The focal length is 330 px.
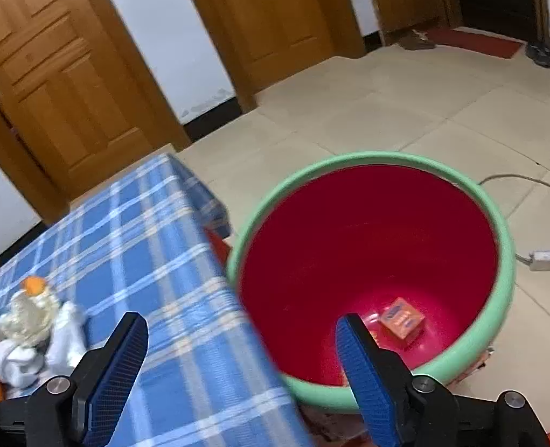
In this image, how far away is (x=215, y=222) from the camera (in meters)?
0.519

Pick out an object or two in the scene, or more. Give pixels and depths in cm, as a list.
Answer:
- orange cardboard box [401,319]: 40.5 cm

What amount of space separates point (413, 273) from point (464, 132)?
3.405 feet

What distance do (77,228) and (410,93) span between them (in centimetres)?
157.7

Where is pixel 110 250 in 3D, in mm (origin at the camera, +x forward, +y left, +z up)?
(338, 183, -30)

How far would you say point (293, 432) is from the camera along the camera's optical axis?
0.156 metres

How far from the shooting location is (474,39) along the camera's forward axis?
5.895 ft

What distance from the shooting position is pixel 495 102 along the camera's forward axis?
4.015ft

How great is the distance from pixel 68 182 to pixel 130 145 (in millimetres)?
485

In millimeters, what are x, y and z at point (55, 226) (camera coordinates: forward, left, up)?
(442, 343, -3)

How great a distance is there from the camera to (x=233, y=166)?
1.493 meters

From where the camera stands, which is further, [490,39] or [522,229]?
[490,39]

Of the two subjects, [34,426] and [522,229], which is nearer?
[34,426]

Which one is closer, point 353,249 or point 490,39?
point 353,249

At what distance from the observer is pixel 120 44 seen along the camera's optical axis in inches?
53.95

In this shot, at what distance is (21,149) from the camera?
1.504 m

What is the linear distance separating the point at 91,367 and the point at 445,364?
0.577 ft

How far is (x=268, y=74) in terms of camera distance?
203.0 cm
